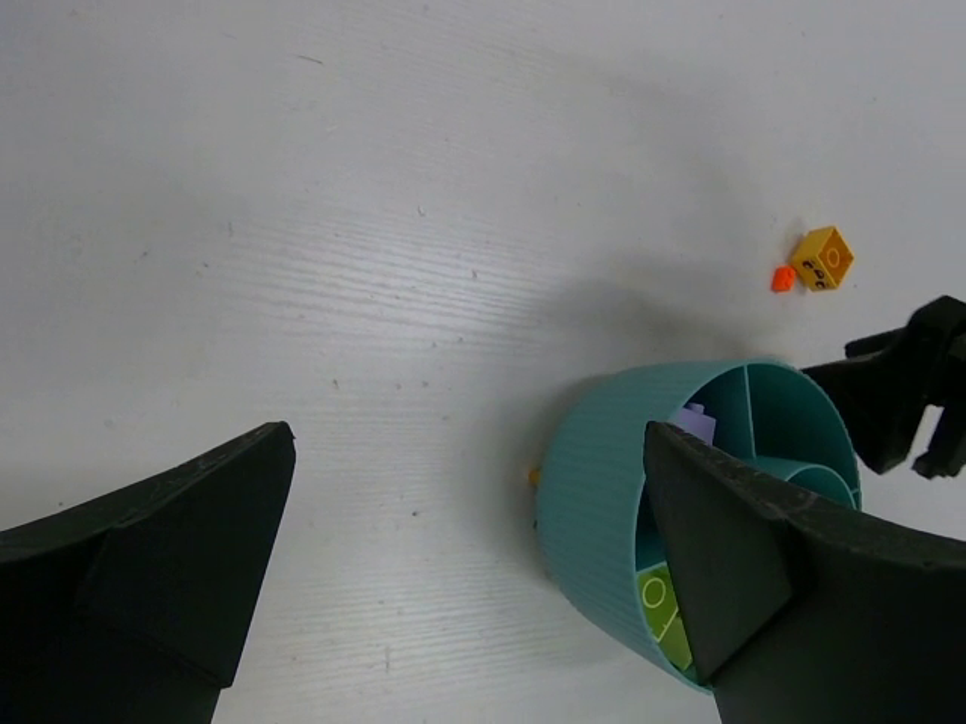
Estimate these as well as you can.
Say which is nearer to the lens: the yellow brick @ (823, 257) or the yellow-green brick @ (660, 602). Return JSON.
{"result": "yellow-green brick"}
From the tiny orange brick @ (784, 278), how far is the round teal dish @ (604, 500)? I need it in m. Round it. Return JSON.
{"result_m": 0.25}
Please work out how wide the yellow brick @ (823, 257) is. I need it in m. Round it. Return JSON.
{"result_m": 0.04}
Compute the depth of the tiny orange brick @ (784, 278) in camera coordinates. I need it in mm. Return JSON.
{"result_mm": 400}
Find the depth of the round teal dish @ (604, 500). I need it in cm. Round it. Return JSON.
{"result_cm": 24}
